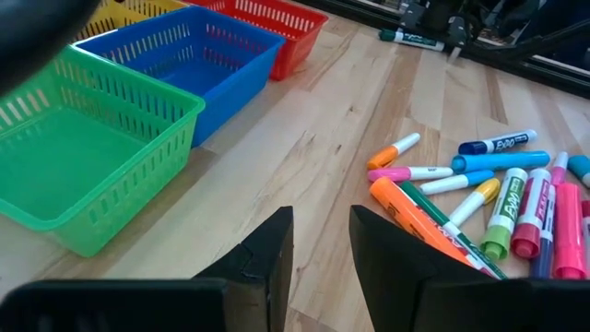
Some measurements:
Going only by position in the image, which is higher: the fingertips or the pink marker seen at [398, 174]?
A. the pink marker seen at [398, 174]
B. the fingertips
A.
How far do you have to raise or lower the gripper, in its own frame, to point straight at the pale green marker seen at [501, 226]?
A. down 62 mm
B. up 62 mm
A.
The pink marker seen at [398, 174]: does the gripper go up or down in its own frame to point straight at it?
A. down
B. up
A.
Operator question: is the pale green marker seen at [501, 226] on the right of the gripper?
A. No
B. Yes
B.
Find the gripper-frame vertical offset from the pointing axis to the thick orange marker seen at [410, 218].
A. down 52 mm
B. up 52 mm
A.
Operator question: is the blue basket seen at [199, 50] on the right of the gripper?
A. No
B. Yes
A.
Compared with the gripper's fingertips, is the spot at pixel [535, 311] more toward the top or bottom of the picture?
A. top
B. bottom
B.
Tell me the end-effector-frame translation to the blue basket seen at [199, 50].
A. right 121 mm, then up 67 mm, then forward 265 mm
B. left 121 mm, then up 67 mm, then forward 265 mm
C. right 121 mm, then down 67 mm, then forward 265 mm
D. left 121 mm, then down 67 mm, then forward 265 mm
B.
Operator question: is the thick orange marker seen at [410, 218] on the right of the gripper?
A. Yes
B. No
A.
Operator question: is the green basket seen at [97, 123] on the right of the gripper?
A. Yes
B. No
B.
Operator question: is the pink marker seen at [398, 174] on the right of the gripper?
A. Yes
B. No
A.
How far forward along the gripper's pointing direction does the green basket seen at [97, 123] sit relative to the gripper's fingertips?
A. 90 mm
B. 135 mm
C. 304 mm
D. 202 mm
B.
